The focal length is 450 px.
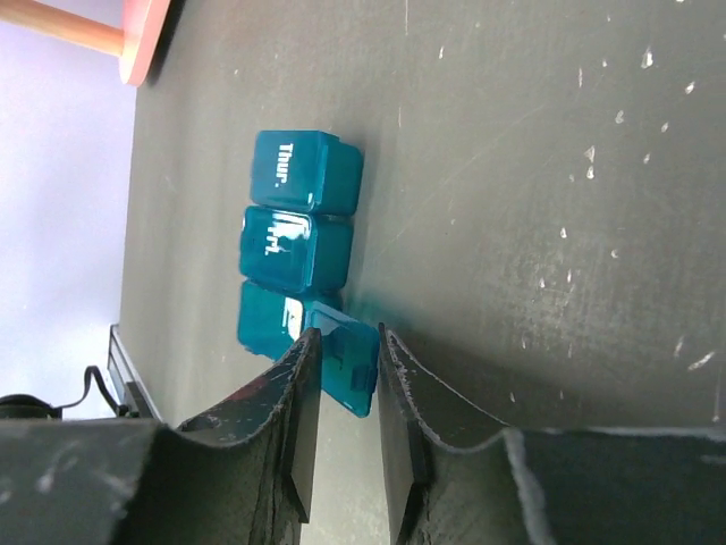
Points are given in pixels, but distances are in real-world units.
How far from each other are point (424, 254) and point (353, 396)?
0.162 feet

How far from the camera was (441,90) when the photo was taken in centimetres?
13.8

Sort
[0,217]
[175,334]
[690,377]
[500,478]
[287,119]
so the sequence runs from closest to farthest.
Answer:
[500,478]
[690,377]
[287,119]
[175,334]
[0,217]

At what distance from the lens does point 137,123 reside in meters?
0.594

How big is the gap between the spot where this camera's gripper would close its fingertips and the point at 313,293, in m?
0.023

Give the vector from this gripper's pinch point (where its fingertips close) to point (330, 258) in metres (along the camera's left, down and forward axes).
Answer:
(0.008, -0.027, 0.013)

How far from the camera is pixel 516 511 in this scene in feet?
0.100

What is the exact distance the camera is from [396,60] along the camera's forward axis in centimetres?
15.7

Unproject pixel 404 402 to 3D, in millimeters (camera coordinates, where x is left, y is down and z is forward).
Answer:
(-8, 24, 86)

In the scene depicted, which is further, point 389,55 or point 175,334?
point 175,334

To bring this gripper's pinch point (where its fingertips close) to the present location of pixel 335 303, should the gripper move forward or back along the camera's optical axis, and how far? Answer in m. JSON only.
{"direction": "forward", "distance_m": 0.021}

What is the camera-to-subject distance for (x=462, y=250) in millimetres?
128

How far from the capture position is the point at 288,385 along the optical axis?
94mm

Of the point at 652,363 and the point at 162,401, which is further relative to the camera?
the point at 162,401

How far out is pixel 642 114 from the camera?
3.57 inches

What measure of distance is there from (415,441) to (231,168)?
261 mm

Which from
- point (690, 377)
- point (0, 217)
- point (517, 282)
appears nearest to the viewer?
point (690, 377)

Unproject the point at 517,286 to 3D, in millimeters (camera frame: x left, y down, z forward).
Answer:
(-39, 3, 113)

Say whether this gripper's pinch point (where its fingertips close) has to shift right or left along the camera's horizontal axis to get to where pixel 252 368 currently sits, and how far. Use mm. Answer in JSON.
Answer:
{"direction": "left", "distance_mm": 57}

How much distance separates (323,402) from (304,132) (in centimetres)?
10.7

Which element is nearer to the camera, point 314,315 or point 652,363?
point 652,363

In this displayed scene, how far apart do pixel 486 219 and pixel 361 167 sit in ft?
0.207

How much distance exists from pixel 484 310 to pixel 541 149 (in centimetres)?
4.4

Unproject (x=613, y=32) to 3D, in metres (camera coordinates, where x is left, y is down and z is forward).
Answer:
(-0.055, -0.053, 0.096)

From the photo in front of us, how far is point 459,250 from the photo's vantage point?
129mm

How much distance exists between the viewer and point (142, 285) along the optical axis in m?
0.515

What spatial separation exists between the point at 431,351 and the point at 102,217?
653 millimetres
